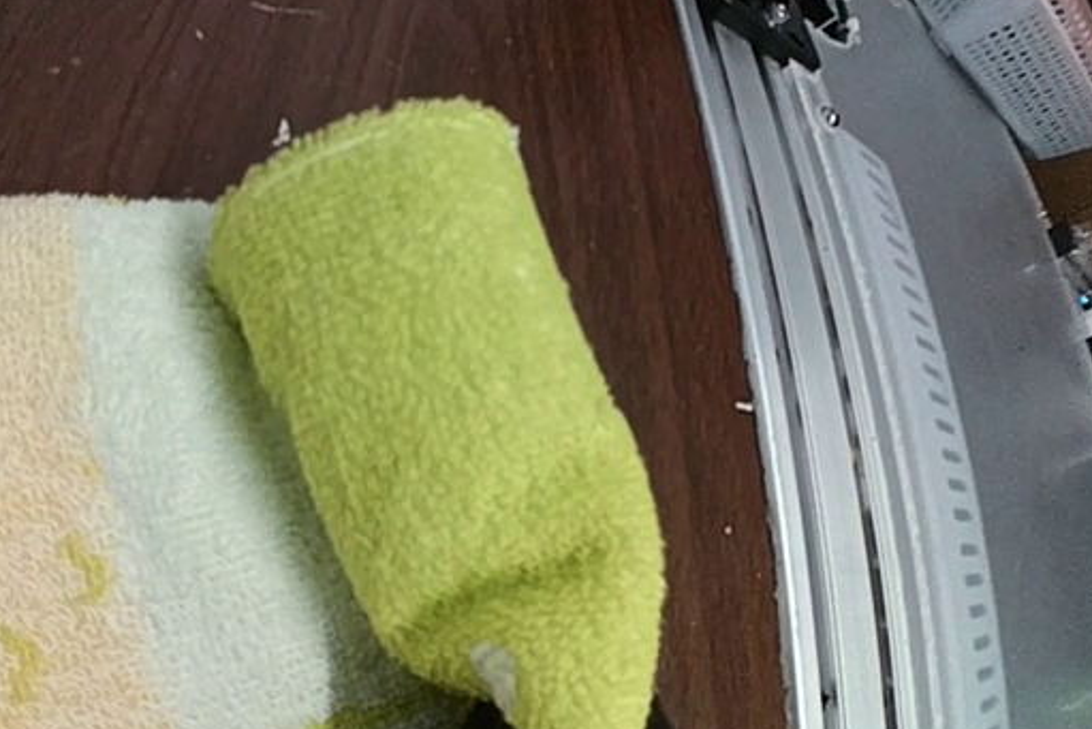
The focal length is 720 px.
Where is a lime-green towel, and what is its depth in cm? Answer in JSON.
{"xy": [383, 270], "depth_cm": 7.6}
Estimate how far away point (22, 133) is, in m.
0.089
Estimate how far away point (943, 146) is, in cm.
39.4
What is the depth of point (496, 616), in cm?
7.2
